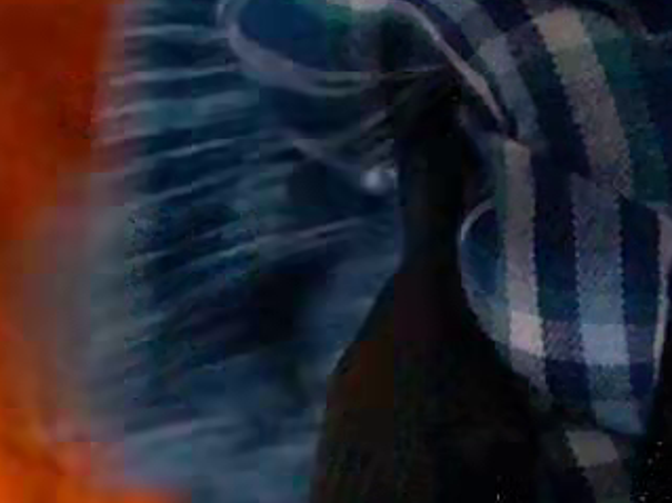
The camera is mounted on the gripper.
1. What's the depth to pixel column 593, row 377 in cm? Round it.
6 centimeters.
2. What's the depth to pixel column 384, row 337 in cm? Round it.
7 centimeters.
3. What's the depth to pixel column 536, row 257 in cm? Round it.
6 centimeters.
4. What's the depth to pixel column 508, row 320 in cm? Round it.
6 centimeters.
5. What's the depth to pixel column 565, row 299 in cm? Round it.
6 centimeters.
